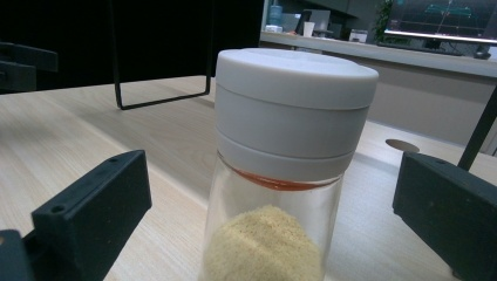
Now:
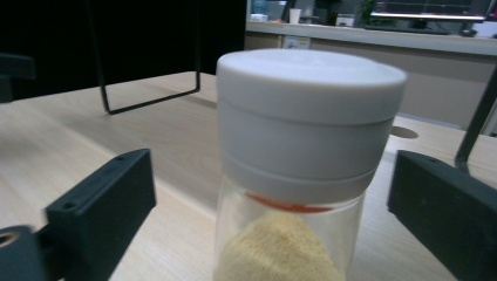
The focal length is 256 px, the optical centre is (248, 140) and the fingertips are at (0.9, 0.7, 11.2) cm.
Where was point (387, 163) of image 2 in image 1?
[387, 174]
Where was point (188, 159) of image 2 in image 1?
[191, 156]
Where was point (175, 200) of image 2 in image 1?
[176, 192]
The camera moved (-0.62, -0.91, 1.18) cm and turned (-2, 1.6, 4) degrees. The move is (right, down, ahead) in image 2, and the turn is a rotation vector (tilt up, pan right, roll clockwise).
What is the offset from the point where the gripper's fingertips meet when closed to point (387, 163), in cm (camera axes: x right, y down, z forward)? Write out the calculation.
In image 1: (387, 174)
Lens distortion: small
Without the rotation = (387, 174) rotated by (2, -1.6, -4) degrees = (379, 155)
Shift in x = 379 − 387 = -8 px, too small to triangulate
Depth ≈ 30.7 cm
Right of the camera = (x − centre x) × depth ÷ focal length = (387 − 248) × 30.7 ÷ 256 = 16.7 cm
Down from the camera = (y − centre y) × depth ÷ focal length = (163 − 140) × 30.7 ÷ 256 = 2.8 cm
Offset = (right, down, depth) − fingertips = (16.7, 2.8, 30.7) − (0.9, 0.7, 11.2) = (15.8, 2.1, 19.5) cm
Between the fingers? no
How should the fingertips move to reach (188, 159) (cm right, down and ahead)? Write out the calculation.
In image 1: (191, 156)
Lens distortion: small
Without the rotation = (191, 156) rotated by (2, -1.6, -4) degrees = (185, 151)
Shift in y = 151 − 159 = -8 px, too small to triangulate
Depth ≈ 29.0 cm
Right of the camera = (x − centre x) × depth ÷ focal length = (188 − 248) × 29.0 ÷ 256 = -6.8 cm
Down from the camera = (y − centre y) × depth ÷ focal length = (159 − 140) × 29.0 ÷ 256 = 2.2 cm
Offset = (right, down, depth) − fingertips = (-6.8, 2.2, 29.0) − (0.9, 0.7, 11.2) = (-7.7, 1.5, 17.8) cm
Between the fingers? no
